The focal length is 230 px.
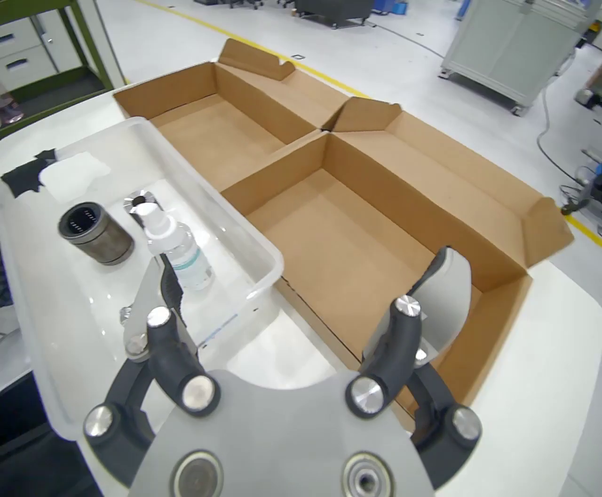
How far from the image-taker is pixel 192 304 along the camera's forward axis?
0.272 meters

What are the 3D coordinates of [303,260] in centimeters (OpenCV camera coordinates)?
(1.5, 2.9, 30.4)

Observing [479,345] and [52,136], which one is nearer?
[479,345]

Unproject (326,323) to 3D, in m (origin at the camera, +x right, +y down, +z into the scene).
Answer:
(0.031, 0.077, 0.205)

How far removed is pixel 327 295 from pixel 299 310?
1.77 inches

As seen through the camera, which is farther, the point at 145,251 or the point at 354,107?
the point at 354,107

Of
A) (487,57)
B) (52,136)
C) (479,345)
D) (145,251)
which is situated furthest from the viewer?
(487,57)

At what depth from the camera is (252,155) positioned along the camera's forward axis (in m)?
0.406

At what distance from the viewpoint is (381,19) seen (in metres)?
3.605

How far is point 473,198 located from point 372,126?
0.219 meters

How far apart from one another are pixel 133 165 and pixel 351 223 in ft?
1.101

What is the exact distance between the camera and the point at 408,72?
237.4 centimetres

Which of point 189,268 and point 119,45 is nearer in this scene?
point 189,268

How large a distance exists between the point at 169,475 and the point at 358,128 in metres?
0.446

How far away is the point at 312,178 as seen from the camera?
38.4 centimetres

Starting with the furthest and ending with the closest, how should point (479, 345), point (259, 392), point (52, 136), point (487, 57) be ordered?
point (487, 57) → point (52, 136) → point (479, 345) → point (259, 392)

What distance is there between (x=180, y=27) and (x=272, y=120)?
3401mm

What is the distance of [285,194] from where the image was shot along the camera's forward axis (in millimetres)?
362

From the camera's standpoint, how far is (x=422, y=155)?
430 millimetres

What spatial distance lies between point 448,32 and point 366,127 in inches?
216.05

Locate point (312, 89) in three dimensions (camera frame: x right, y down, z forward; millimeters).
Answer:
(55, -388, 570)

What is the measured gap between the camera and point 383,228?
33.9 cm

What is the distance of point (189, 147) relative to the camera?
411 mm
